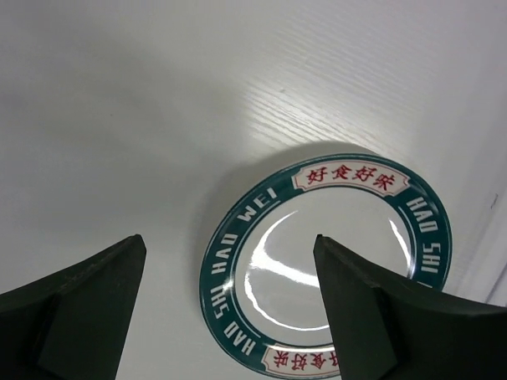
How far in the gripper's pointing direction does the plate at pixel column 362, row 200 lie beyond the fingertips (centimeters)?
To be level with the plate at pixel column 362, row 200, the gripper must still advance 6 cm.

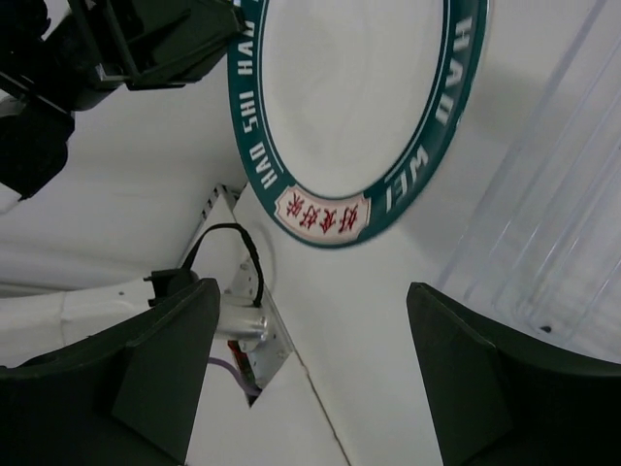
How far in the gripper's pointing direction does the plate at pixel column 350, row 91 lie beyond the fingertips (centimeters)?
To be level with the plate at pixel column 350, row 91, the gripper must still advance 9 cm.

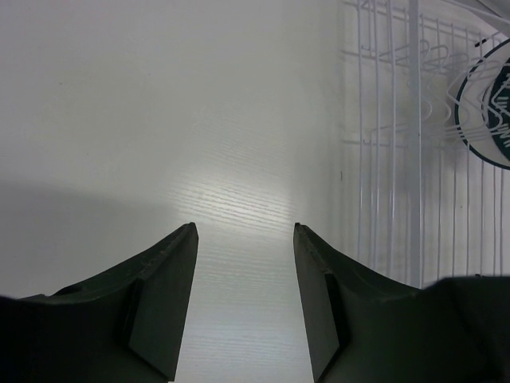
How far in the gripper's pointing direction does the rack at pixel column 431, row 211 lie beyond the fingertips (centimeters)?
To be level with the rack at pixel column 431, row 211, the gripper must still advance 18 cm.

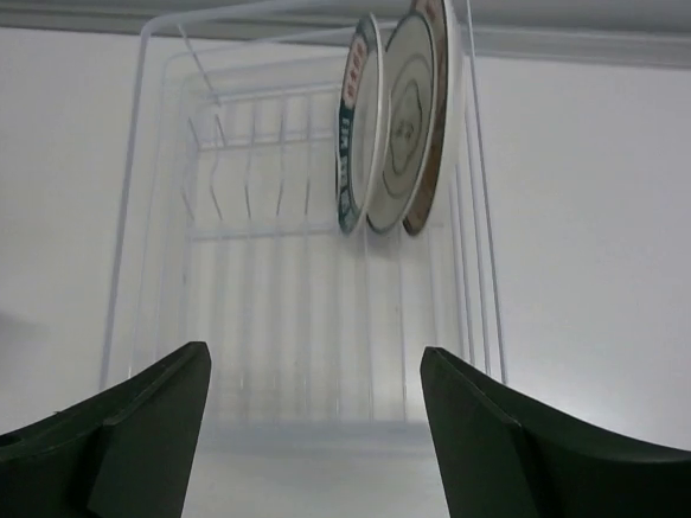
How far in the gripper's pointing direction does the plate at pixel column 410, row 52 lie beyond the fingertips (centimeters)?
To be level with the plate at pixel column 410, row 52, the gripper must still advance 32 cm.

